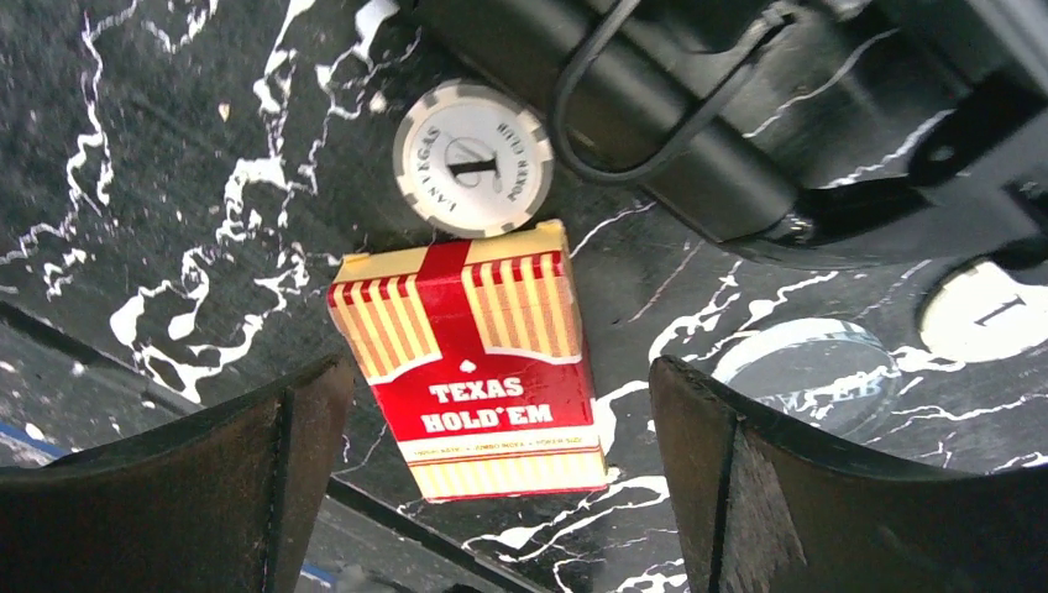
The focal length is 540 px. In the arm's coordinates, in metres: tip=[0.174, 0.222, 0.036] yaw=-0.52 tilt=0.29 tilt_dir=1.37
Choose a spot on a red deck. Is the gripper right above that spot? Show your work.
Red deck: pixel (476, 358)
Going straight down, the gripper lands at: (497, 358)
Gap right in the picture ≈ -0.006 m
Gap up in the picture ≈ -0.001 m
Picture right, in the arm's axes = (cos(yaw), sin(yaw)) = (cos(-0.52), sin(-0.52)) = (0.868, -0.497)
Picture up, in the arm's axes = (-sin(yaw), cos(yaw)) = (0.497, 0.868)
Move = gap right × picture right + gap up × picture up = -0.006 × (0.868, -0.497) + (-0.001) × (0.497, 0.868) = (-0.006, 0.002) m
New position = tip + move = (0.174, 0.222) + (-0.006, 0.002) = (0.168, 0.224) m
Distance to move = √((-0.006)² + 0.002²) = 0.006 m
Lined up (within 0.02 m)? 0.006 < 0.02, so yes
